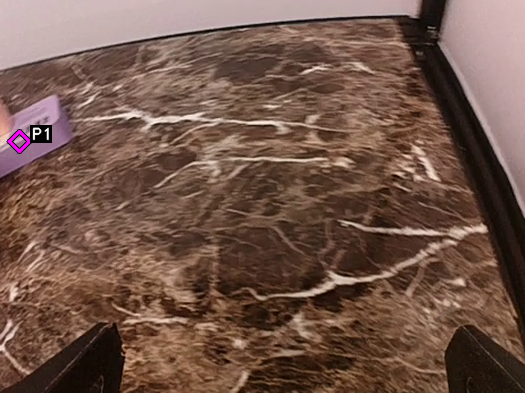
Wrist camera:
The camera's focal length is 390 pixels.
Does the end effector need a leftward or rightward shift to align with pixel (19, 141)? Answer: Left.
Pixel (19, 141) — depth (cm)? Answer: 32.4cm.
